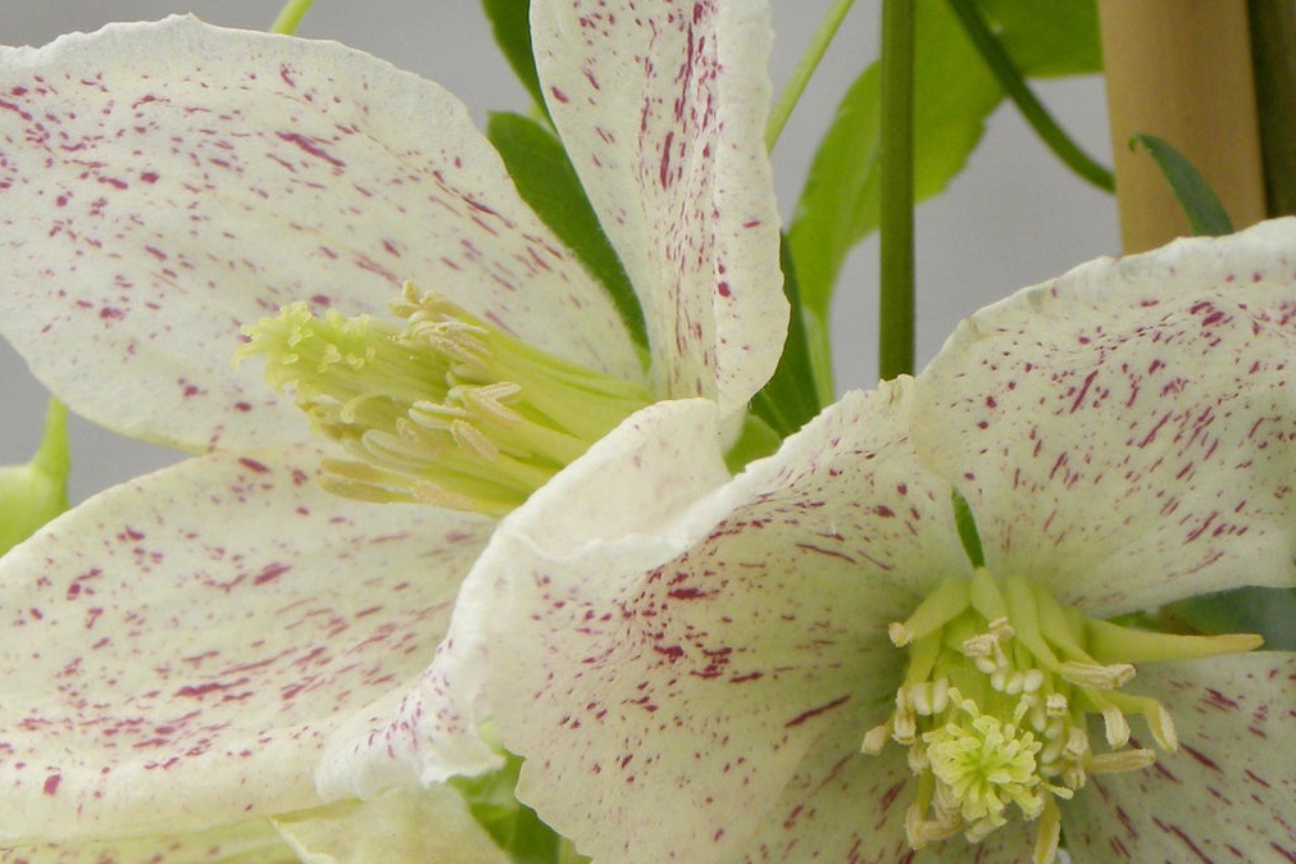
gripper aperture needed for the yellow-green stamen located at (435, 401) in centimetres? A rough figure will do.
1
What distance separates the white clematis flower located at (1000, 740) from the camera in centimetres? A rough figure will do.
20
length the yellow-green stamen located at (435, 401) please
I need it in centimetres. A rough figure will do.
2
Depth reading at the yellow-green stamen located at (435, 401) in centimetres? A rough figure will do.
22
